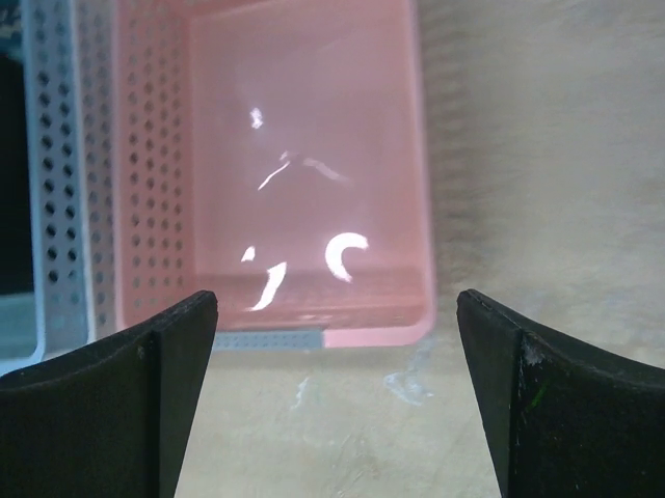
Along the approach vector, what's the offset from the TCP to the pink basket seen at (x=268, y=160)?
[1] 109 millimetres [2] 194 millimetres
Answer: [2] 194 millimetres
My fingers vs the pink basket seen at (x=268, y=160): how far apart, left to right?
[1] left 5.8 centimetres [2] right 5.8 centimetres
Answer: [1] left 5.8 centimetres
